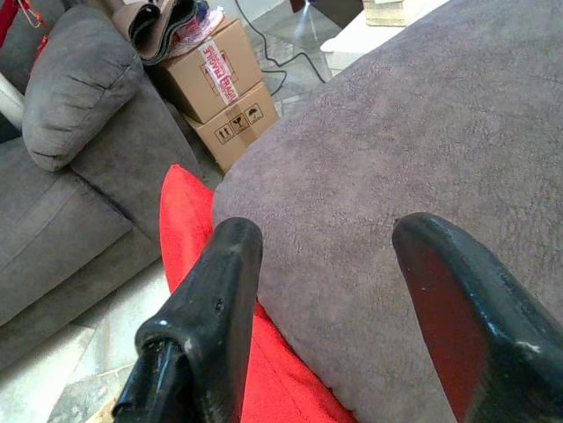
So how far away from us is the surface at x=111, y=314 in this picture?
The depth is 38.7 in.

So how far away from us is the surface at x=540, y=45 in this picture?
The depth is 9.6 in.

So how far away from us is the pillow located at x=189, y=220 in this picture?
The depth is 13.3 in.

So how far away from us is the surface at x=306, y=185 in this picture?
The depth is 9.4 in.

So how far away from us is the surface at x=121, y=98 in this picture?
The depth is 25.4 in.

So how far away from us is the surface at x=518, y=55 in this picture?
The depth is 9.5 in.

